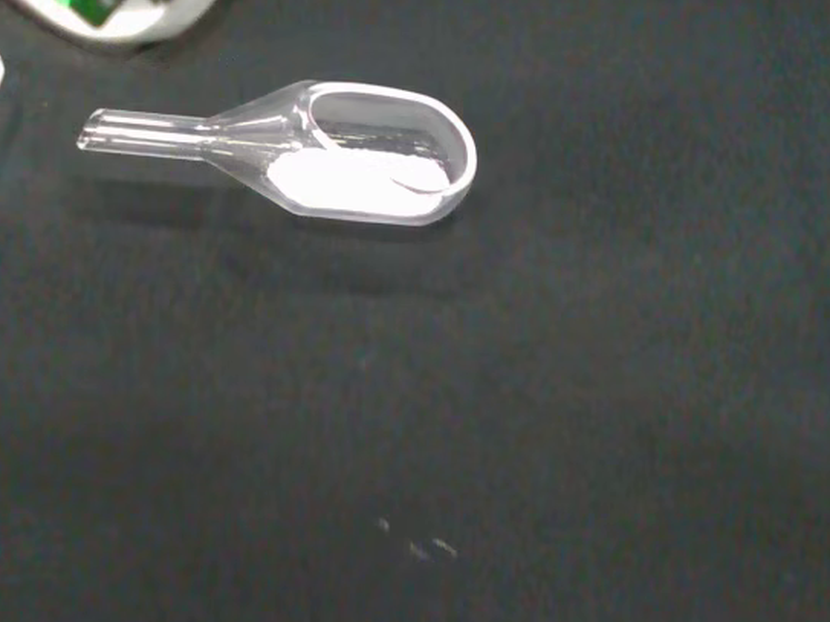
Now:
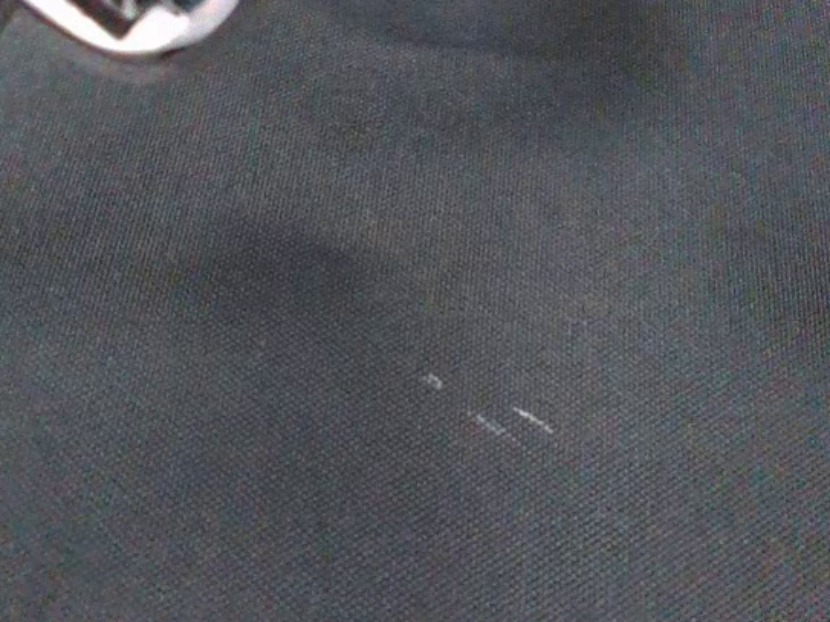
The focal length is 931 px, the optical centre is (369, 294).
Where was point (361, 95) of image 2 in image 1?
[339, 322]
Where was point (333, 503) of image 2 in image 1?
[326, 597]
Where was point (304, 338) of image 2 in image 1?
[306, 490]
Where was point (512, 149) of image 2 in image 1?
[438, 355]
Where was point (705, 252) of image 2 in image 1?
[561, 422]
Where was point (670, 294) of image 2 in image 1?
[538, 451]
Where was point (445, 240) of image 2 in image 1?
[394, 420]
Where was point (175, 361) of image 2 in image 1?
[225, 509]
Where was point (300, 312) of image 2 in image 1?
[302, 473]
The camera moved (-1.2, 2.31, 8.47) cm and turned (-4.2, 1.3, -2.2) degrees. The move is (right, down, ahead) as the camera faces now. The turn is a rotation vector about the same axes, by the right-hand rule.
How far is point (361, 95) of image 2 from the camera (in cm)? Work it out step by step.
Same point in image 1: (339, 322)
Lens distortion: small
With the camera's turn undone = (339, 322) rotated by (4.2, -1.3, 2.2) degrees = (318, 252)
Parallax in y = 252 − 95 = 157 px
Pixels from centre = 252 − 294 = -42 px
Depth = (focal length × move down − pixels from centre × move ahead) / parallax = (931 × 2.31 − (-42) × 8.47) / 157 = (2150.61 − (-355.74)) / 157 = 2506.35 / 157 = 16.0 cm
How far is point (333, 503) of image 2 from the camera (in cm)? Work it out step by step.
Same point in image 1: (326, 597)
Lens distortion: small
With the camera's turn undone = (326, 597) rotated by (4.2, -1.3, 2.2) degrees = (296, 521)
Parallax in x = 296 − 333 = -37 px
Pixels from centre = 296 − 369 = -73 px
Depth = (focal length × move right − pixels from centre × move ahead) / parallax = (931 × (-1.2) − (-73) × 8.47) / (-37) = (-1117.2 − (-618.31)) / (-37) = -498.89 / (-37) = 13.5 cm
